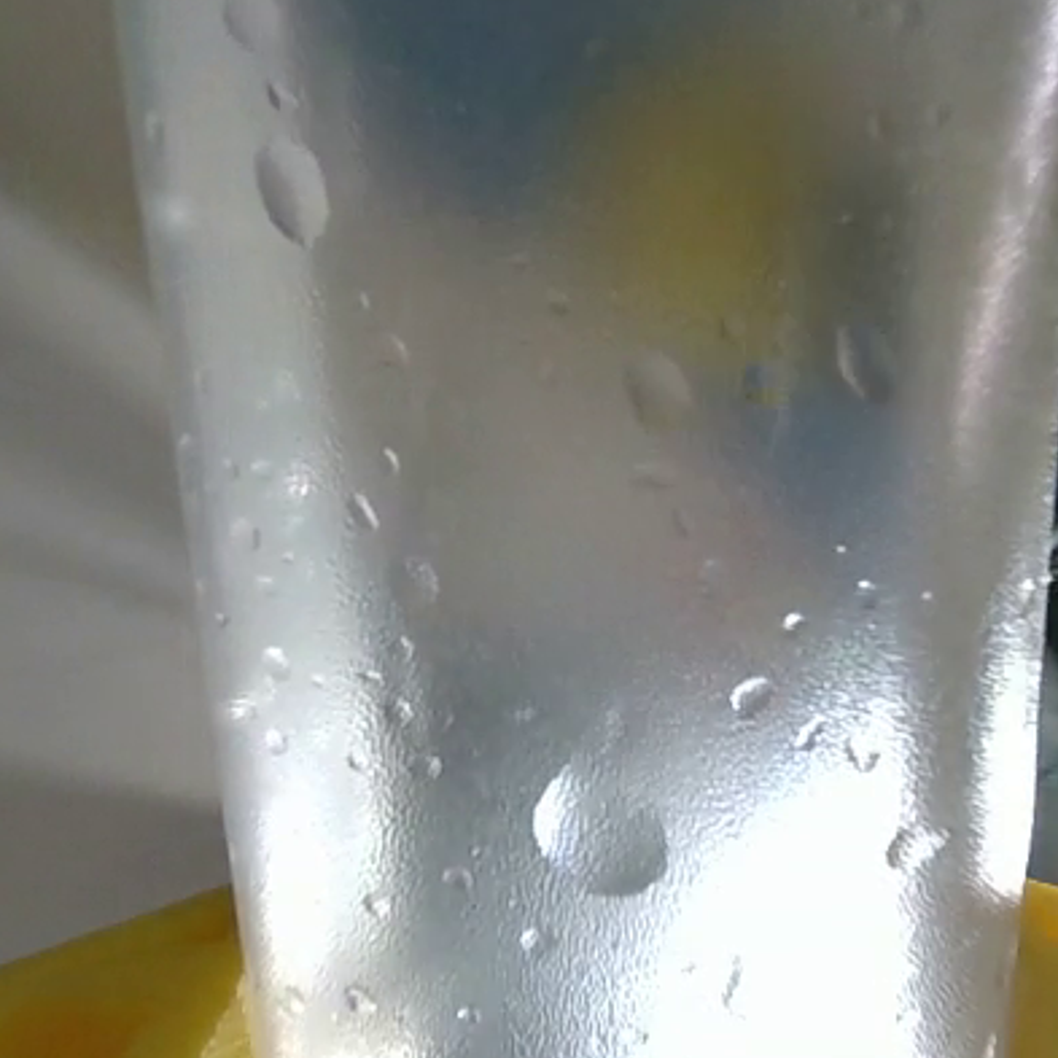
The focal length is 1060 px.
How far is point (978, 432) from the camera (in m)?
0.068
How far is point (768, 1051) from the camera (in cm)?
7.7
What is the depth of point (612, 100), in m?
0.065
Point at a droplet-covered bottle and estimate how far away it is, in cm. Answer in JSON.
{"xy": [617, 566], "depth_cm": 7.1}
